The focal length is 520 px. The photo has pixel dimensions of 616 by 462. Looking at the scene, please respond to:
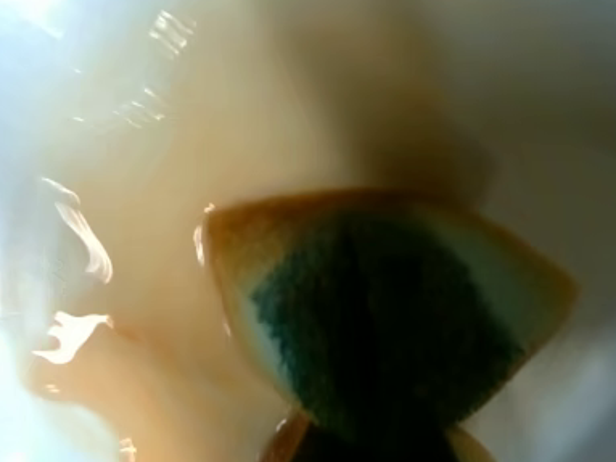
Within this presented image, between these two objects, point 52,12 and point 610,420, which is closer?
point 52,12

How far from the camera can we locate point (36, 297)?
83mm

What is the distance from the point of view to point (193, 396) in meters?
0.093

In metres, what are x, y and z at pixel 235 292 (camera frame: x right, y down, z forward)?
(-0.011, 0.009, 0.081)

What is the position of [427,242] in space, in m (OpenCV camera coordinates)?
(0.019, 0.002, 0.079)

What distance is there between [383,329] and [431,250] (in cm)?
1.4

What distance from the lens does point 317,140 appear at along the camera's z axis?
0.255ft

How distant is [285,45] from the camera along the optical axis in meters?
0.072

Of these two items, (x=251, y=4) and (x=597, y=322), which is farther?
(x=597, y=322)

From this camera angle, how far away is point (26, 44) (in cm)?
6.9

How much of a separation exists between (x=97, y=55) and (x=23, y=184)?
2.1 centimetres

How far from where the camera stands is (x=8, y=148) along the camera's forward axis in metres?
0.074

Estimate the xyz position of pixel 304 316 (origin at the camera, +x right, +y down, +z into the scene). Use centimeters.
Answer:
(0.0, 1.3, 7.8)

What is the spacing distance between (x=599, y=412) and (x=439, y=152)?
70mm

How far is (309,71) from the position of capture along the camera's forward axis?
74 mm

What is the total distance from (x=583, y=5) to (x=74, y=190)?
78mm

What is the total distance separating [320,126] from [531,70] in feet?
0.108

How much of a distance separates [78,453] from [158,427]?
0.013m

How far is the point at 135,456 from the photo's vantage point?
9.6 cm

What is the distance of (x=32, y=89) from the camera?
0.071 metres
